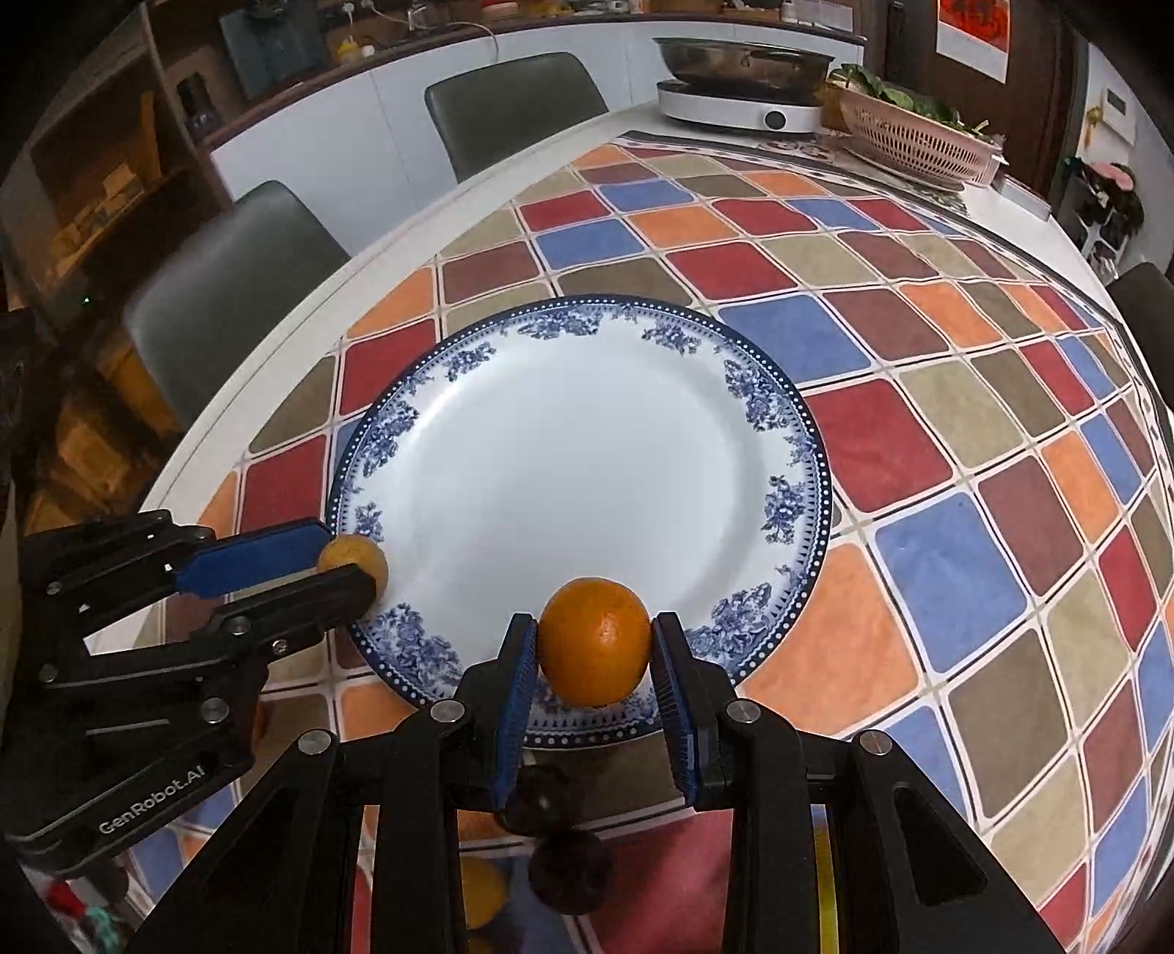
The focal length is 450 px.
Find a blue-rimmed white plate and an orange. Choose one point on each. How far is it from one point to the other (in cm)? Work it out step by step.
Blue-rimmed white plate: at (621, 439), depth ≈ 19.7 cm
Orange: at (593, 627), depth ≈ 10.7 cm
Difference in the image plane ≈ 6.0 cm
Depth difference = 19.7 - 10.7 = 9.0 cm
Total distance = √(difference in the image plane² + depth difference²) = √(6.0² + 9.0²) = 10.8 cm
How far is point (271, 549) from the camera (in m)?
0.125
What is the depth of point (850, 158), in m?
0.398
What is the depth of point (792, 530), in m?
0.157
